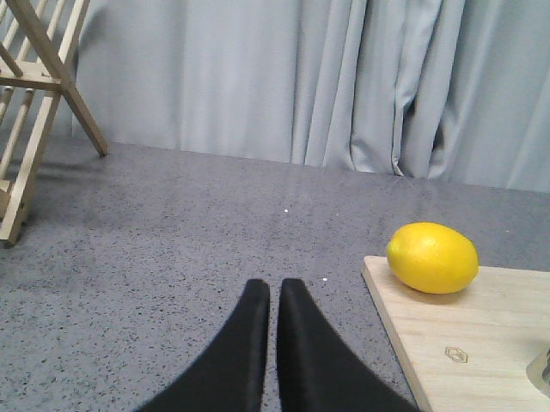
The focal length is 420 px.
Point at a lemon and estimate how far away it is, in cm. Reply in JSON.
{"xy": [432, 257], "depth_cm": 36.4}
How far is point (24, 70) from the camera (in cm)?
46.8
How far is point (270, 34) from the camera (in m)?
0.669
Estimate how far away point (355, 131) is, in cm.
74.8
